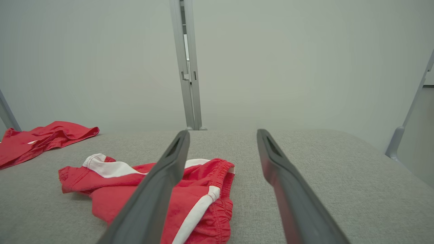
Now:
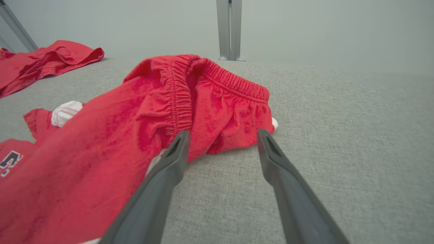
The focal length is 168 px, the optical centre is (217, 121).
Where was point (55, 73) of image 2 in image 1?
[60, 146]
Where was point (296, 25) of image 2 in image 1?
[236, 104]
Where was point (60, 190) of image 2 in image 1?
[102, 199]
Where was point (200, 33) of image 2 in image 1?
[171, 111]
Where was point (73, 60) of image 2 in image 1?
[72, 136]
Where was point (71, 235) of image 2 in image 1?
[107, 221]
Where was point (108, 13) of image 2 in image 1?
[96, 99]
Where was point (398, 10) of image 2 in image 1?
[294, 91]
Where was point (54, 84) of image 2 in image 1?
[62, 154]
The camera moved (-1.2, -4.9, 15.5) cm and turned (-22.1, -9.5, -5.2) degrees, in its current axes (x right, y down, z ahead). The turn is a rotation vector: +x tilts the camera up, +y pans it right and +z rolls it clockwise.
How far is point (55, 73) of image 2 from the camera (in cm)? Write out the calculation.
Match in image 1: (60, 146)
Lens distortion: too large to triangulate
Estimated depth ≈ 31.8 cm
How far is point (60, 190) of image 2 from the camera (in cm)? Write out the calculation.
Match in image 1: (102, 199)
Lens distortion: too large to triangulate
Estimated depth ≈ 10.9 cm
